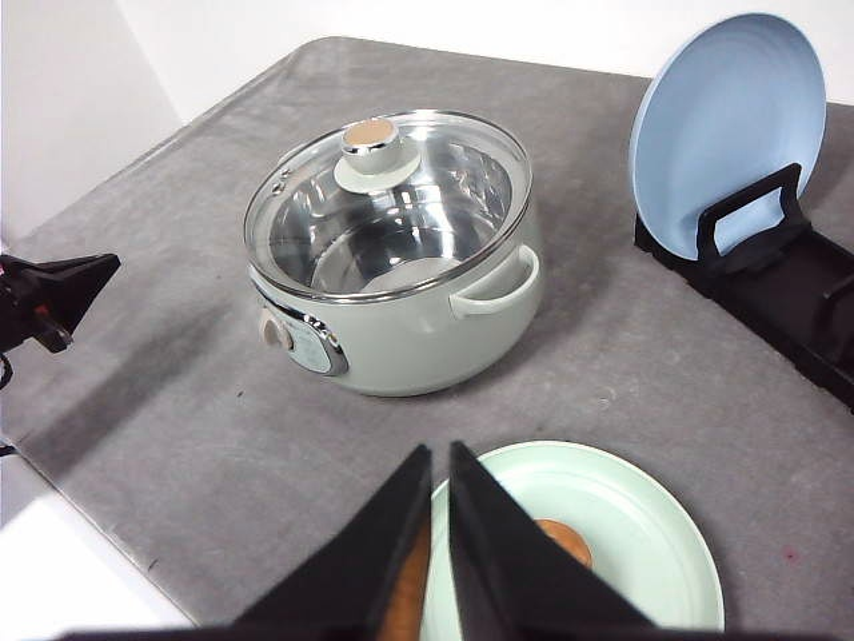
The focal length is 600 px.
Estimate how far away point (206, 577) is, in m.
0.45
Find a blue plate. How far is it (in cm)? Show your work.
Pixel: (730, 112)
Opposite edges: (632, 188), (820, 68)
Span in pixels = sqrt((820 - 632)^2 + (188 - 68)^2) = 223 px
Physical span: about 19.2 cm
Distance from the camera = focal length * physical span / span in pixels = 600 * 19.2 / 223 = 51.7 cm
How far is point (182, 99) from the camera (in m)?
1.55
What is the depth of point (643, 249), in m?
0.58
